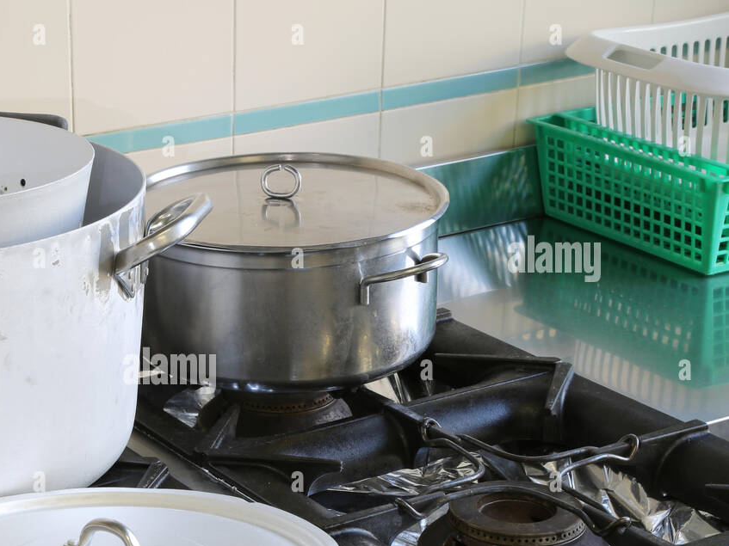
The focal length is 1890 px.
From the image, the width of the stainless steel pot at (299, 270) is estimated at 0.27 m.
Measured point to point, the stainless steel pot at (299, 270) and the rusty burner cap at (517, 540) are 0.32 m apart.
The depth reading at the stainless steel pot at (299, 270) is 1.65 m.
